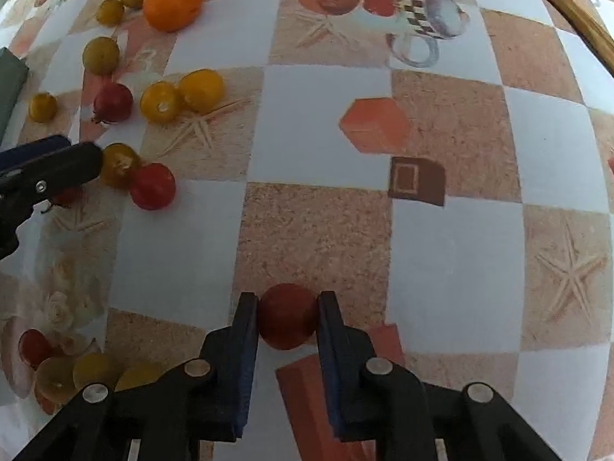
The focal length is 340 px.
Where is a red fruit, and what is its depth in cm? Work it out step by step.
Position in the image: (154, 186)
Endpoints: (152, 163), (152, 210)
Apparent size = 210 - 163 = 47 px
Actual size: about 2.1 cm
Distance from the camera = focal length * actual size / apparent size = 340 * 2.1 / 47 = 15.2 cm
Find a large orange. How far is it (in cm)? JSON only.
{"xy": [172, 5], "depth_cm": 16.5}
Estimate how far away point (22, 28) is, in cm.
24.8
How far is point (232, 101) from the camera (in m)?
0.16
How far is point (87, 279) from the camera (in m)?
0.15
